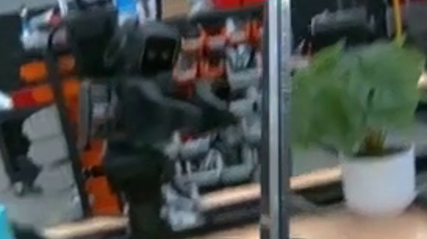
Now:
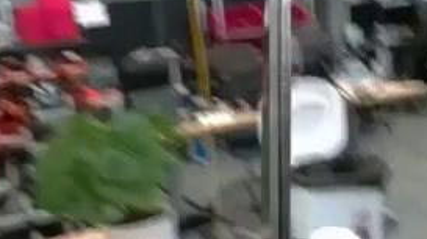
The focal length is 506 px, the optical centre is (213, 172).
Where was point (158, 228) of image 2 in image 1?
[402, 162]
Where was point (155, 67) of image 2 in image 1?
[339, 29]
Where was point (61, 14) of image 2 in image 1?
out of view
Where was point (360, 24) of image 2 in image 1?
out of view
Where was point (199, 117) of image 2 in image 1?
hidden
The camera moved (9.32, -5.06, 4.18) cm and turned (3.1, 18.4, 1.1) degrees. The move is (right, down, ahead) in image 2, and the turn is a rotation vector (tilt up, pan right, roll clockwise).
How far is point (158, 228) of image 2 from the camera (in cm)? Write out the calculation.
In image 1: (402, 162)
Lens distortion: small
Corrected for the turn = (402, 162) rotated by (-3.1, -18.4, -1.1) degrees = (231, 187)
Parallax in x = 231 − 158 = 73 px
Pixels from centre = 231 − 213 = 18 px
Depth = (focal length × move right − pixels from centre × move ahead) / parallax = (506 × 9.32 − 18 × 4.18) / 73 = (4715.92 − 75.24) / 73 = 4640.68 / 73 = 63.6 cm
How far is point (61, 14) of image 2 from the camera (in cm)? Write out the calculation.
In image 1: out of view, so can't triangulate
Depth ≈ 213.9 cm
